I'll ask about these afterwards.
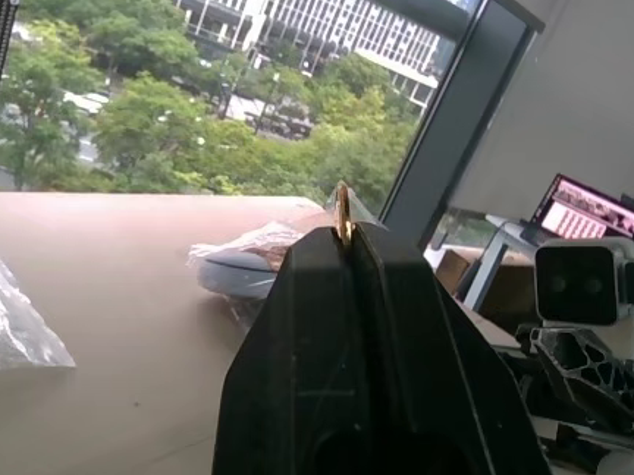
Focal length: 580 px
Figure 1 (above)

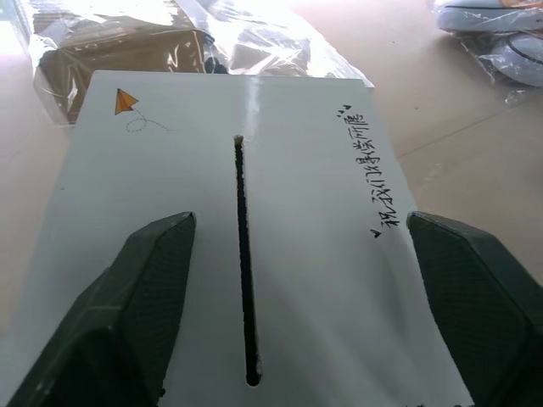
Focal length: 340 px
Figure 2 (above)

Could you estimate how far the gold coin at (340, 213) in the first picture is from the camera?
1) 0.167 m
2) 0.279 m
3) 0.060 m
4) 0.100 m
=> 4) 0.100 m
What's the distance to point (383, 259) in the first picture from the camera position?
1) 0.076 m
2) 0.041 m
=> 1) 0.076 m
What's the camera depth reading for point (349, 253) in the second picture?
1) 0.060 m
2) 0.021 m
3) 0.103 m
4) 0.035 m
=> 3) 0.103 m
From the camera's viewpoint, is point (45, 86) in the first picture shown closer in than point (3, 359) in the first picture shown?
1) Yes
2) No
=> 2) No
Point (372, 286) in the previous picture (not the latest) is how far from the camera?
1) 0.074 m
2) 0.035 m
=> 1) 0.074 m
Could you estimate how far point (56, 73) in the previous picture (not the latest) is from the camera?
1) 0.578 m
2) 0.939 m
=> 2) 0.939 m
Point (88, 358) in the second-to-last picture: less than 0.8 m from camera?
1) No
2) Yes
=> 2) Yes
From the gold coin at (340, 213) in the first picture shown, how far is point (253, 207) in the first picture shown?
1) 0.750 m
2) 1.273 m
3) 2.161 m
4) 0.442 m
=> 1) 0.750 m
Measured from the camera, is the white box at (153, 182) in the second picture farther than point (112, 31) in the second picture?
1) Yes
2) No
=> 2) No
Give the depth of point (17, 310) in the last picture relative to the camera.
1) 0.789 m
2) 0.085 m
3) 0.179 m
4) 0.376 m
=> 2) 0.085 m
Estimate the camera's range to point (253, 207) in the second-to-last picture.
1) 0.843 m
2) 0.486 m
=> 1) 0.843 m
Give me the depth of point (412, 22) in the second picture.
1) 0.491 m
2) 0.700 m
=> 1) 0.491 m
